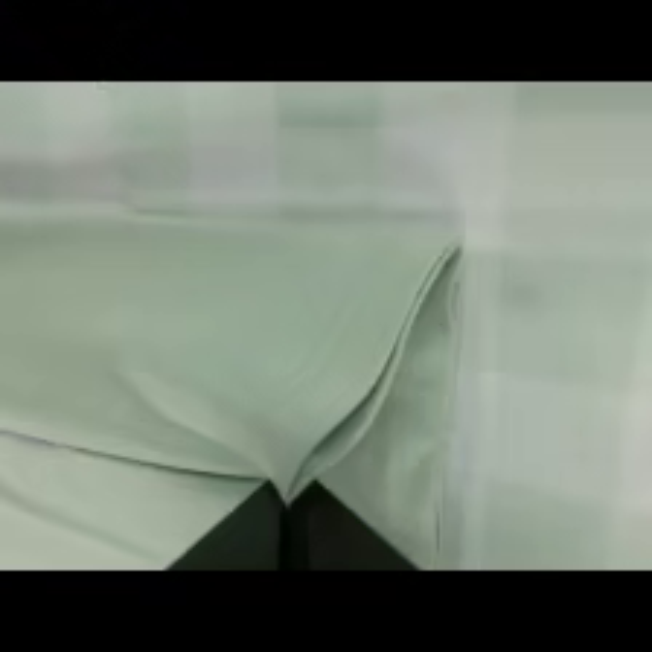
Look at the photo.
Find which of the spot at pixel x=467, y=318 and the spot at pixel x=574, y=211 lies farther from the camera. spot at pixel x=467, y=318
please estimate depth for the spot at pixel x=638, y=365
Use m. 0.224
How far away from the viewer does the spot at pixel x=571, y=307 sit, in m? 0.228
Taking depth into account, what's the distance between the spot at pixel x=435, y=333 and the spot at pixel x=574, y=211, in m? 0.066
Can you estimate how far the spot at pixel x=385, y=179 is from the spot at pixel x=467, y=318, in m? 0.060
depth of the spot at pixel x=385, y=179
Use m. 0.244
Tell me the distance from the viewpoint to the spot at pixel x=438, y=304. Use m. 0.252
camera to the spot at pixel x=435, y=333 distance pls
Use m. 0.256
